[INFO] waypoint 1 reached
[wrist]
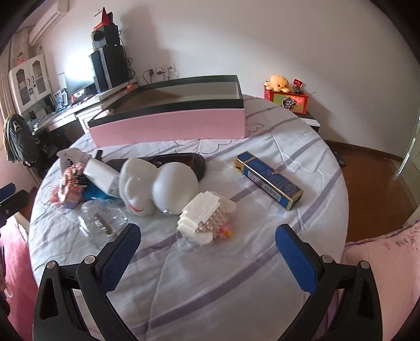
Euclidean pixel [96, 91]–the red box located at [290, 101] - 1.60 meters.
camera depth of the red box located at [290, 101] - 0.98 meters.
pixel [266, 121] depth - 0.26 meters.
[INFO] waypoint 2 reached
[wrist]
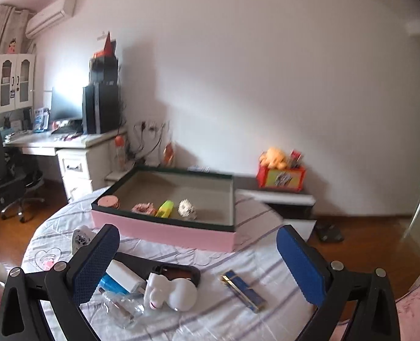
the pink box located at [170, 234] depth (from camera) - 0.31 meters.
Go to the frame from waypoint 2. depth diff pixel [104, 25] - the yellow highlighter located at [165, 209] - 0.75 meters.
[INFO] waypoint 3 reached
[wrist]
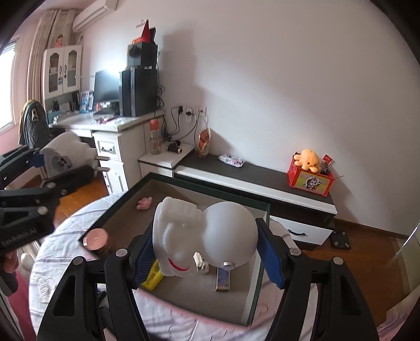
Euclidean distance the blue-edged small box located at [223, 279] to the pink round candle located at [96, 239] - 0.21 meters.
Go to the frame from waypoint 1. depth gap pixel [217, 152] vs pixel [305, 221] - 0.08 meters.
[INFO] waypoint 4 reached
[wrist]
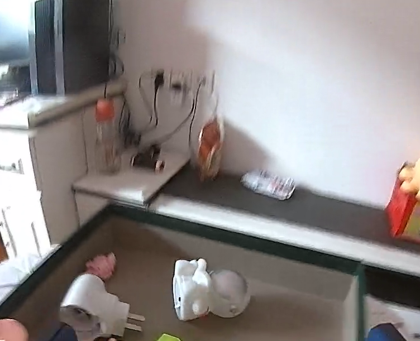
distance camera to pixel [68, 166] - 1.11 meters.
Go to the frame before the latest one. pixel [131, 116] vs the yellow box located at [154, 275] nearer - The yellow box located at [154, 275].
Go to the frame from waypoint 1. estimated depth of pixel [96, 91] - 1.01 meters.
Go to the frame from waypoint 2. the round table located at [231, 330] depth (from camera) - 0.17 meters.
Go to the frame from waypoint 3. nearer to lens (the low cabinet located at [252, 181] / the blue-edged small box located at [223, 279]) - The blue-edged small box.
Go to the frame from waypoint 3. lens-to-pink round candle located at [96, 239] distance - 0.20 meters.
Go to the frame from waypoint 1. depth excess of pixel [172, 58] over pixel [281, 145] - 0.83 meters.
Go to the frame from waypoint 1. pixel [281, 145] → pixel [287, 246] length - 0.16 meters.
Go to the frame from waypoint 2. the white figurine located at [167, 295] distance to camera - 0.19 meters.
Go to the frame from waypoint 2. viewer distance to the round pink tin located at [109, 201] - 0.33 meters.
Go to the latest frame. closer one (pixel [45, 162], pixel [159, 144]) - Pixel [45, 162].
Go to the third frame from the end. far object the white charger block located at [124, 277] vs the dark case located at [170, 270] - The dark case.
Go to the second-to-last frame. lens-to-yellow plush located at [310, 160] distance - 0.90 meters.
